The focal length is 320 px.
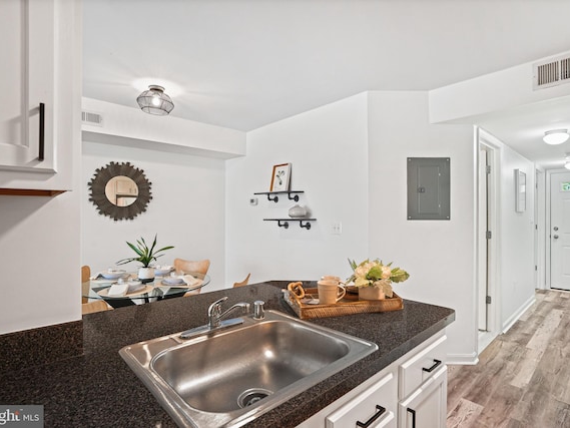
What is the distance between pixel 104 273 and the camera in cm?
280

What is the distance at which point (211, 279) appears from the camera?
4266mm

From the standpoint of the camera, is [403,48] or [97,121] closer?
[403,48]

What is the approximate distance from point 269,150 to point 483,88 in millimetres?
2179

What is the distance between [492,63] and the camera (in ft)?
7.14

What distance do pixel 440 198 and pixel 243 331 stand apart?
2156 millimetres

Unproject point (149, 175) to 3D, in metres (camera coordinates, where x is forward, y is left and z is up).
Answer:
(3.83, 1.61, 0.45)

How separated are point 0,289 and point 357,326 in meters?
1.16

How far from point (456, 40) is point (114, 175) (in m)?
3.44

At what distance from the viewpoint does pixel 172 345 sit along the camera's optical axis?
1086 millimetres

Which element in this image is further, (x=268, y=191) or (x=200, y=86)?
(x=268, y=191)

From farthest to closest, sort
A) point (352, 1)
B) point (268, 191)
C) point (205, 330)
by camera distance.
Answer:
point (268, 191) > point (352, 1) > point (205, 330)

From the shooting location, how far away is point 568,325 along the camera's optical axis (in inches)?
143

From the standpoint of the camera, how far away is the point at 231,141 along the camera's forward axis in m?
3.97

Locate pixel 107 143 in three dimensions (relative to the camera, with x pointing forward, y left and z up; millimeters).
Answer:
(3506, 1924, 762)

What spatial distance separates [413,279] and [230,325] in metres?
1.99

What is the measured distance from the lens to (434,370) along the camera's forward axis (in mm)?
1290

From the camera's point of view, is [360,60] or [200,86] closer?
[360,60]

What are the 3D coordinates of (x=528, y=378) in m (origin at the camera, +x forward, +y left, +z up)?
(2.48, -1.95, -1.32)

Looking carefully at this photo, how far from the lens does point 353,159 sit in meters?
2.85

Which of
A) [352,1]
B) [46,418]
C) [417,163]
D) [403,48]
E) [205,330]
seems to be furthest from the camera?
[417,163]

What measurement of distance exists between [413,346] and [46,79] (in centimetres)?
134

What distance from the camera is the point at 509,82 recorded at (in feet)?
7.37
